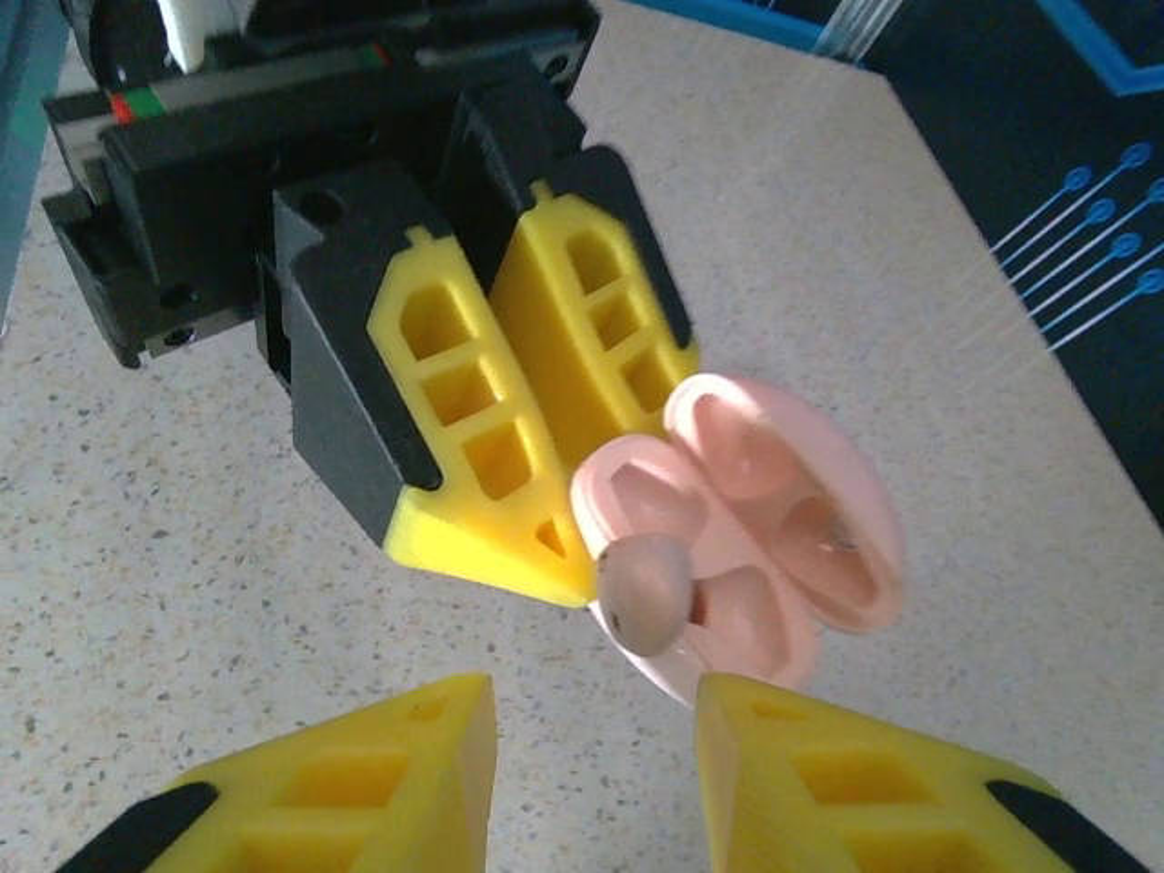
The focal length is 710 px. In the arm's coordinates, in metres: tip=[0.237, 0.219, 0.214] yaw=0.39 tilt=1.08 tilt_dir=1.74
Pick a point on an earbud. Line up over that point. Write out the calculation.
Earbud: at (644, 568)
Spot straight below the gripper: (376, 833)
Offset right in the picture ≈ 0.007 m
Offset up in the picture ≈ 0.021 m
Picture right, in the arm's axes = (cos(yaw), sin(yaw)) = (cos(0.39), sin(0.39)) = (0.925, 0.380)
Picture up, in the arm's axes = (-sin(yaw), cos(yaw)) = (-0.380, 0.925)
Move = offset right × picture right + offset up × picture up = 0.007 × (0.925, 0.380) + 0.021 × (-0.380, 0.925) = (-0.002, 0.022) m
Goal = tip + move = (0.237, 0.219) + (-0.002, 0.022) = (0.235, 0.241) m
Length of the move = √((-0.002)² + 0.022²) = 0.022 m
Lined up to begin with (within 0.02 m)? 0.022 ≥ 0.02, so no
